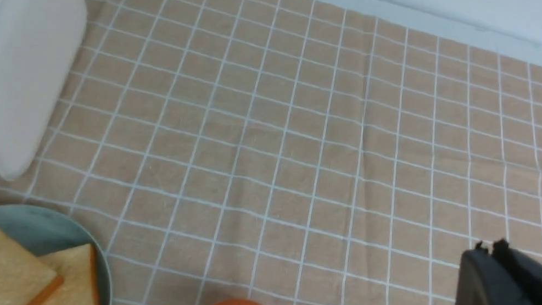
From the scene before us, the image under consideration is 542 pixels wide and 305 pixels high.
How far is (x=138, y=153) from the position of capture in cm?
56.3

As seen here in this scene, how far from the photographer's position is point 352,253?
1.769 feet

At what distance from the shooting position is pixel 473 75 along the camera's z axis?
0.711m

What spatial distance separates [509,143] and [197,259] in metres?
0.437

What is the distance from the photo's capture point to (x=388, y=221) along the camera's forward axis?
56.6 cm

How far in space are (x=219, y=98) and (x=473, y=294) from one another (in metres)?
0.545

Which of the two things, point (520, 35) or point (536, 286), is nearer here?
point (536, 286)

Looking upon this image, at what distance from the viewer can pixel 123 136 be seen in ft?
1.874

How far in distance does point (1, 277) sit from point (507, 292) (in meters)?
0.445

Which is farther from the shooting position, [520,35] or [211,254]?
[520,35]

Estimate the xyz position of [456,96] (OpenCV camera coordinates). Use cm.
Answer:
(25.8, -7.7, 68.5)

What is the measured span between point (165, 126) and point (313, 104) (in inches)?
7.36

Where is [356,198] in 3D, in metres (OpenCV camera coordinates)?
(0.100, 0.054, 0.576)

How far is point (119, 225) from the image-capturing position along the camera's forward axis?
1.694ft

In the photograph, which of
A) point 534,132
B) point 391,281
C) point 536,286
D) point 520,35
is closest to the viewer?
point 536,286

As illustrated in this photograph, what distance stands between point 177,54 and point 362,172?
0.278 m

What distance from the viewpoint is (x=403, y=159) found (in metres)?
0.616

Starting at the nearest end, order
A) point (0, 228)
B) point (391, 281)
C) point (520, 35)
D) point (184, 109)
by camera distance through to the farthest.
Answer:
point (0, 228), point (391, 281), point (184, 109), point (520, 35)

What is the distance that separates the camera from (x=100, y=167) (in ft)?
1.793

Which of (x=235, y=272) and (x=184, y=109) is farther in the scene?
(x=184, y=109)

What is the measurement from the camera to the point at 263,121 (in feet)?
2.008

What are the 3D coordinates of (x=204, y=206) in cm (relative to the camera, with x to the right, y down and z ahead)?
(-7.2, 5.9, 54.2)

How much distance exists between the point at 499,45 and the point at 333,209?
1.339ft
